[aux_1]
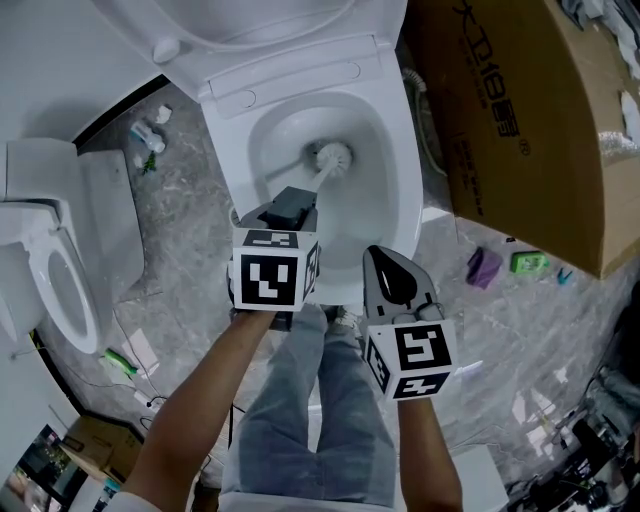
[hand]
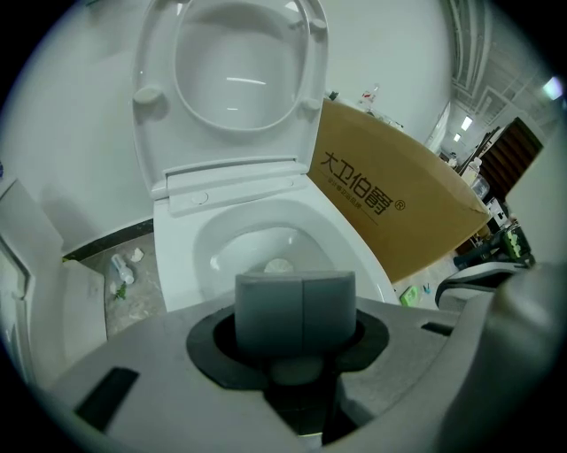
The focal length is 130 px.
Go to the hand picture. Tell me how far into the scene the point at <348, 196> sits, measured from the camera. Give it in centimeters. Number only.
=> 51
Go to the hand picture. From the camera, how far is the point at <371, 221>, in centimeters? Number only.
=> 46
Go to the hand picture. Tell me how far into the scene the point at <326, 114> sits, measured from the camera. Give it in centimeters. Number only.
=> 46
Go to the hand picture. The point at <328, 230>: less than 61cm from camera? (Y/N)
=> Y.
